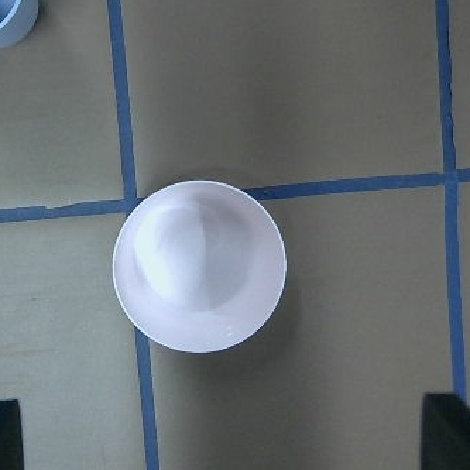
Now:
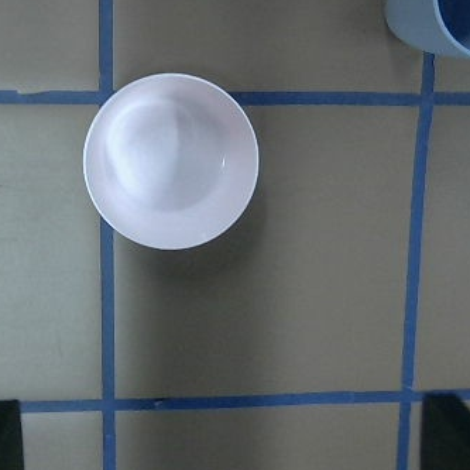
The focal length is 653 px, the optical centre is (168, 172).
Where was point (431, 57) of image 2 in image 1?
[449, 136]
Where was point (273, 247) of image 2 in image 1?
[310, 339]
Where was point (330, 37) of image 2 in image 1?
[346, 126]
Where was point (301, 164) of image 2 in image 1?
[330, 253]
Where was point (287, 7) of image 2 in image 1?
[299, 101]
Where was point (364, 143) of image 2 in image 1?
[392, 227]
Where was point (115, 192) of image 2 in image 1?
[146, 298]
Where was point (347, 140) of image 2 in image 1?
[374, 225]
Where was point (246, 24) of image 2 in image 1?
[260, 121]
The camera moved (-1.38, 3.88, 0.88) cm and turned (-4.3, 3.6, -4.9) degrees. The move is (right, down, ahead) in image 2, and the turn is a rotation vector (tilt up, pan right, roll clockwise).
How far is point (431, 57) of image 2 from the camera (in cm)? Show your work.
In image 1: (449, 136)
Lens distortion: small
Without the rotation = (449, 136) rotated by (4.3, -3.6, 4.9) degrees = (407, 110)
Disparity in y = 110 - 57 = 53 px
Pixels from centre = 110 - 172 = -62 px
Depth = (focal length · move down - pixels from centre · move ahead) / disparity = (653 · 3.88 - (-62) · 0.88) / 53 = (2533.64 - (-54.56)) / 53 = 2588.2 / 53 = 48.8 cm
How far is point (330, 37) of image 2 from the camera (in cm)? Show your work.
In image 1: (346, 126)
Lens distortion: small
Without the rotation = (346, 126) rotated by (4.3, -3.6, 4.9) degrees = (309, 91)
Disparity in y = 91 - 37 = 54 px
Pixels from centre = 91 - 172 = -81 px
Depth = (focal length · move down - pixels from centre · move ahead) / disparity = (653 · 3.88 - (-81) · 0.88) / 54 = (2533.64 - (-71.28)) / 54 = 2604.92 / 54 = 48.2 cm
